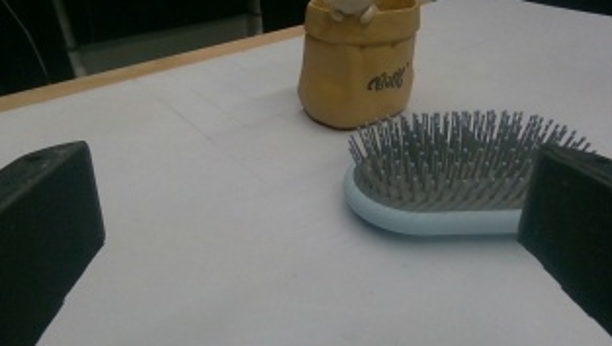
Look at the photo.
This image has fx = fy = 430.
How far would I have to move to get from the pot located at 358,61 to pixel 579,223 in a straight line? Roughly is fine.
21 cm
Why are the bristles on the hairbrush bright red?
They're grey, not bright red.
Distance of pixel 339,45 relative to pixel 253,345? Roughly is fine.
19 cm
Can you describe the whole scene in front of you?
I'm looking over a white tabletop with a light wooden-coloured edge and a dark background beyond it. A pale blue hairbrush rests with its bristles facing up, partly hidden by the right jaw of my gripper. Further back stands a tan container shaped like a sack, with dark lettering on its front and part of a pale figure at the top.
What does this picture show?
A hairbrush lies bristles up on a white surface between my gripper's dark jaws, with a yellowish-brown sack-shaped container behind it.
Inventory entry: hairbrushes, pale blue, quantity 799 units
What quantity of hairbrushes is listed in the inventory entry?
799 units
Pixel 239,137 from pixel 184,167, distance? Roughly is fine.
5 cm
